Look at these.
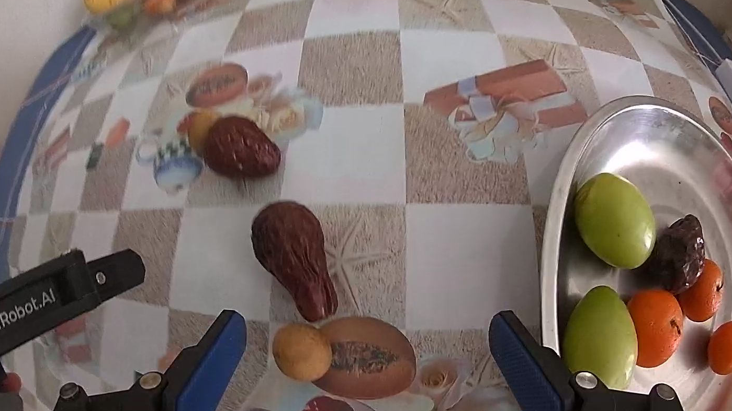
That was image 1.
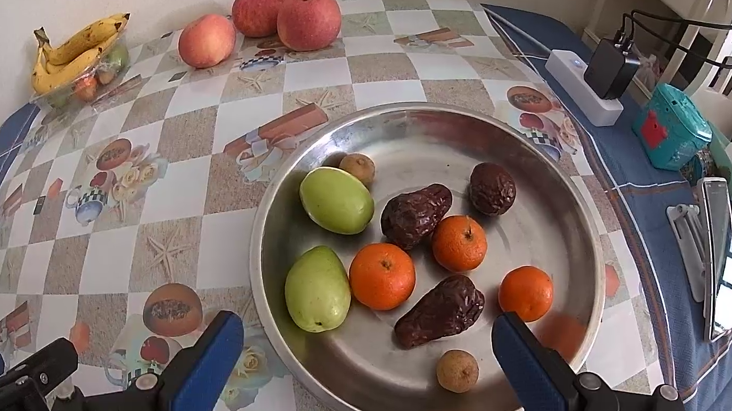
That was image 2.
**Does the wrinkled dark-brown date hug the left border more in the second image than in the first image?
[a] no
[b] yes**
a

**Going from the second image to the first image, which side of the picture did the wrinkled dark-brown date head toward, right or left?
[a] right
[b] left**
b

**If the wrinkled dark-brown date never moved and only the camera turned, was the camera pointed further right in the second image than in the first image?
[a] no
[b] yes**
a

